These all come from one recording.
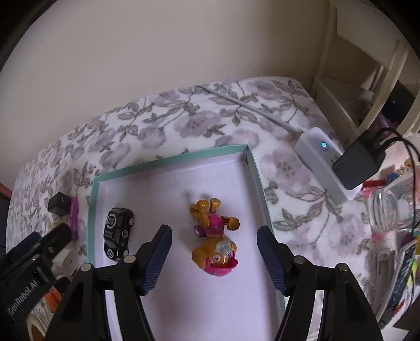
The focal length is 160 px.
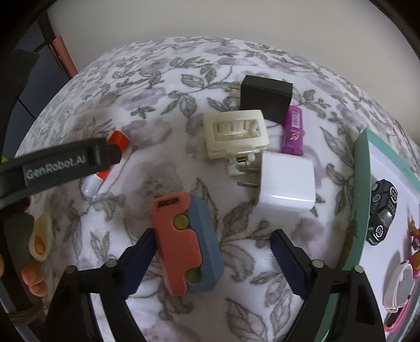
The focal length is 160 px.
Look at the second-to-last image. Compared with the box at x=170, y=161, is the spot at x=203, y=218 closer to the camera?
yes

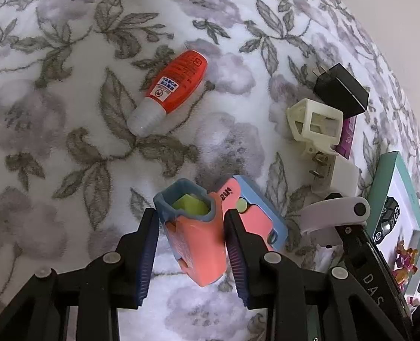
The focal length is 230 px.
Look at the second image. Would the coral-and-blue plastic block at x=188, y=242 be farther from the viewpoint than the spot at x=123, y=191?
no

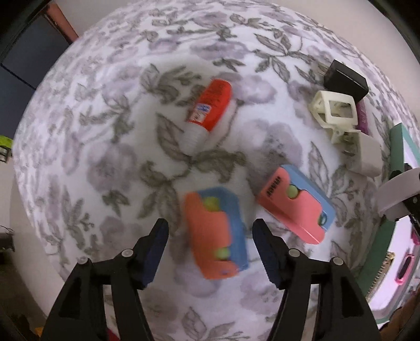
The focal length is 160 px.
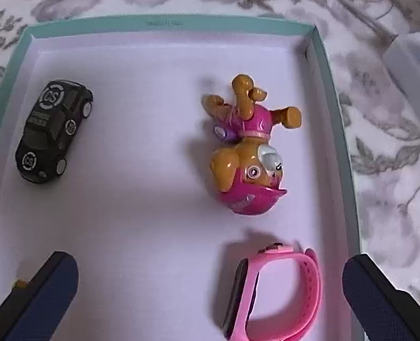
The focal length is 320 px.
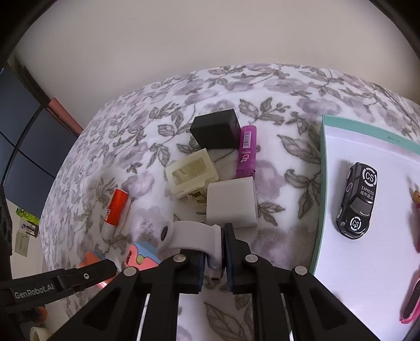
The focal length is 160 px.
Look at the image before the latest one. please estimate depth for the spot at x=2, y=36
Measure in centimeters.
24.3

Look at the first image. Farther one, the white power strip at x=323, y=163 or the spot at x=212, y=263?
white power strip at x=323, y=163

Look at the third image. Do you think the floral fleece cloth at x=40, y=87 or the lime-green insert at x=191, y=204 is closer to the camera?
lime-green insert

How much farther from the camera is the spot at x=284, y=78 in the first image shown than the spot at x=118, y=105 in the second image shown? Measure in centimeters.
10.3

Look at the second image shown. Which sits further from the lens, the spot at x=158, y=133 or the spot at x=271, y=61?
spot at x=271, y=61

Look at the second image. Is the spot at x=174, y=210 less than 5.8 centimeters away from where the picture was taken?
no

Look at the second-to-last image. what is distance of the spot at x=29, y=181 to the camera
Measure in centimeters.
18.6

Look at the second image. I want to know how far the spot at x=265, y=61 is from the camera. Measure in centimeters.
21.6

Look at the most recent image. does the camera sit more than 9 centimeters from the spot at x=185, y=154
yes

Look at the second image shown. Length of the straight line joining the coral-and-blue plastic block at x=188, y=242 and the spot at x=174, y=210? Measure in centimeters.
2.1

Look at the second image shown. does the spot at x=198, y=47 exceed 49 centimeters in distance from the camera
no

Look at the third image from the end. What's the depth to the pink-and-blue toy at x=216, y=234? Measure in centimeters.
10.1

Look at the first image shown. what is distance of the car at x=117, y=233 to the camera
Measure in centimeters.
16.6

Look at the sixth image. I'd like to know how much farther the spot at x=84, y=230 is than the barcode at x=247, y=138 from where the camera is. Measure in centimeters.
4.5

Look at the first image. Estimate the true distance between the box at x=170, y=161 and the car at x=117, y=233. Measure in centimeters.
11.6

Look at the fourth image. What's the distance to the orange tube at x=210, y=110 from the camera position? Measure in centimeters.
12.3

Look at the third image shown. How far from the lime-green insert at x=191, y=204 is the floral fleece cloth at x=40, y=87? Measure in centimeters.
14.2

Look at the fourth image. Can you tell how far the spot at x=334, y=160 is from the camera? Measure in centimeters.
12.7

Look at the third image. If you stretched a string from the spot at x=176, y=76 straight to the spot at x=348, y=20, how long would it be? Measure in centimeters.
35.5

